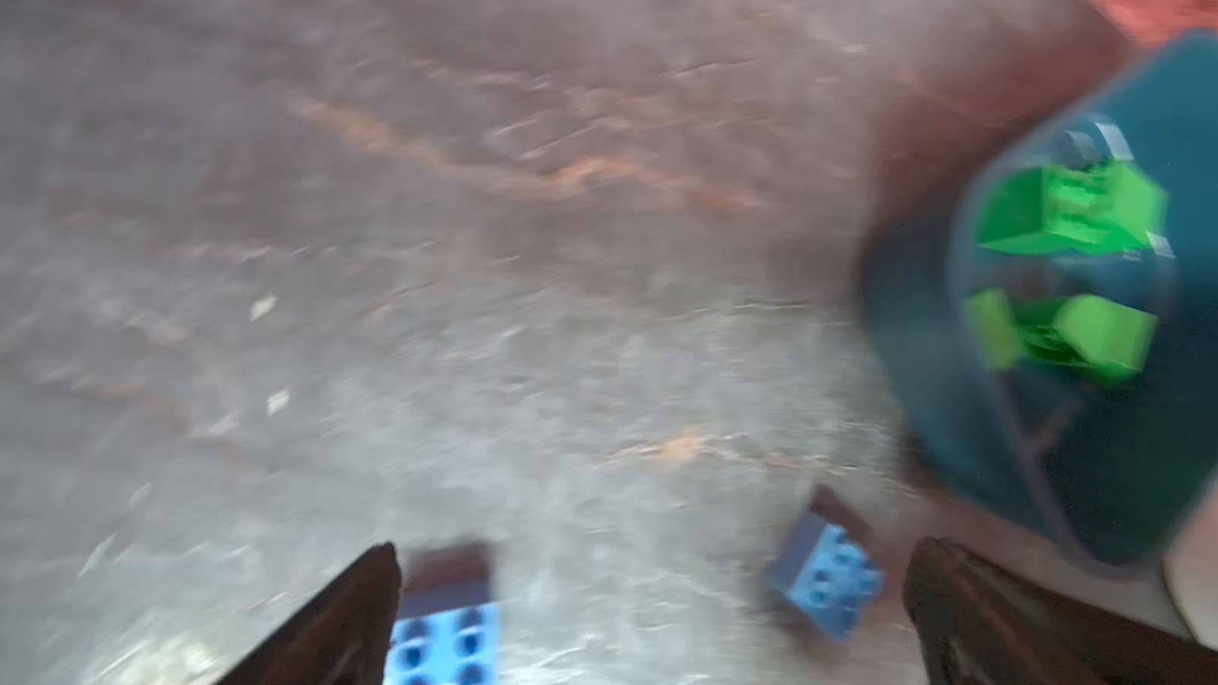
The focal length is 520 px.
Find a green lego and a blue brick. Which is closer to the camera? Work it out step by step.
Green lego: at (1053, 209), depth: about 23.9 cm
Blue brick: at (823, 572), depth: about 20.7 cm
Depths: 20.7 < 23.9
Closer: blue brick
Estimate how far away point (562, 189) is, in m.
0.206
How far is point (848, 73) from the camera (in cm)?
26.0
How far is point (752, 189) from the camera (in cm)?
23.5
